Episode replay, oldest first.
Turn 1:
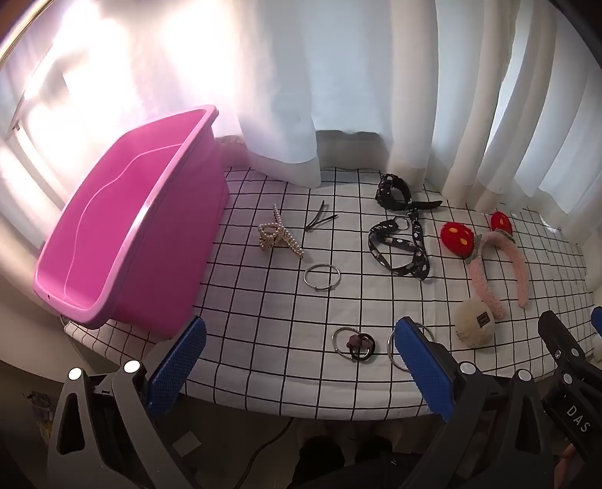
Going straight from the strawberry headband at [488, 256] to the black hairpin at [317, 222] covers 32.9 centimeters.
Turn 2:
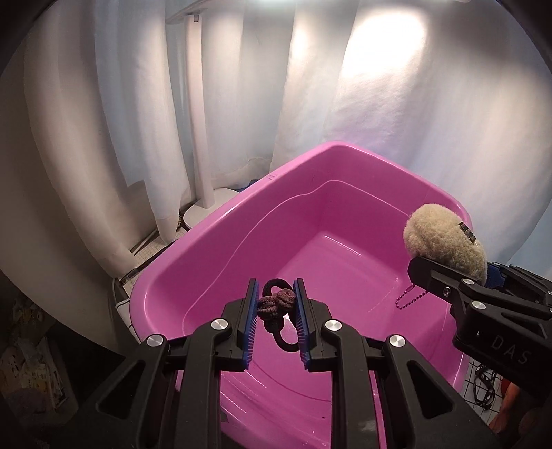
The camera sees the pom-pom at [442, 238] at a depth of 9.5 centimeters.
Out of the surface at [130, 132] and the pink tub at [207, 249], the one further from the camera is the surface at [130, 132].
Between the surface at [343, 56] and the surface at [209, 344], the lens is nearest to the surface at [209, 344].
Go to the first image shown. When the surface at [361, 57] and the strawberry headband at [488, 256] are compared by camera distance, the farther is the strawberry headband at [488, 256].
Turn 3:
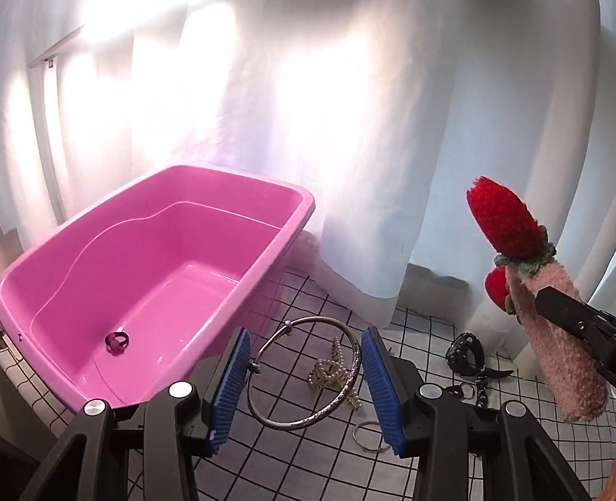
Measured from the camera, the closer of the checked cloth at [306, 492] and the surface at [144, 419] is the surface at [144, 419].
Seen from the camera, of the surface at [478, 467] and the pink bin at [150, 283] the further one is the pink bin at [150, 283].
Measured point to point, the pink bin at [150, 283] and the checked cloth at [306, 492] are 38.0 centimeters apart.
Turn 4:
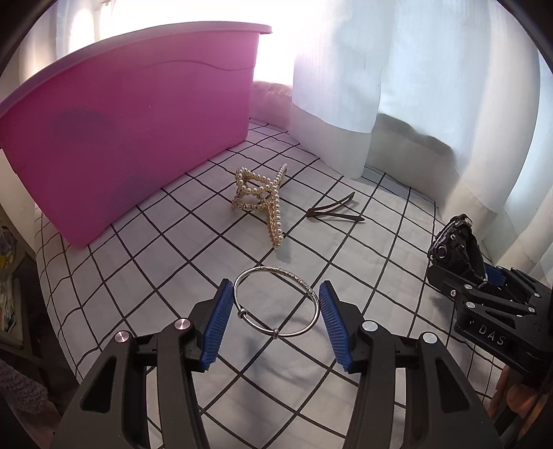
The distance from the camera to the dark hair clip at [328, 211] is 21.8 centimeters.
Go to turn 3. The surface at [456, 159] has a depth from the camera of 36.3 centimeters.
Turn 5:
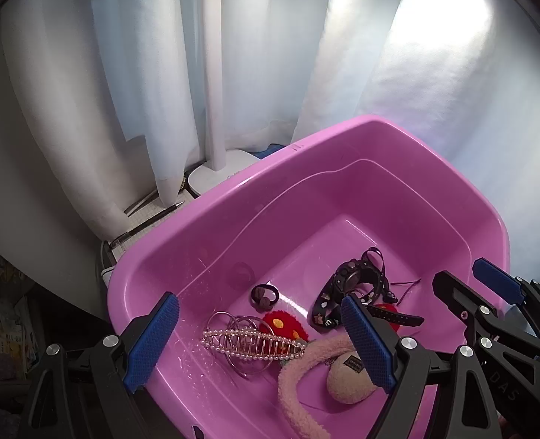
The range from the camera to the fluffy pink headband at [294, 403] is 15.7 centimeters.
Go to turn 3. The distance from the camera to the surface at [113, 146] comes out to 46.8 centimeters.
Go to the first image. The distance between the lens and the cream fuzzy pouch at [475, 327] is 23.8 centimeters.
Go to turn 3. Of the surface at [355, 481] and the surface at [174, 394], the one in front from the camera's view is the surface at [174, 394].
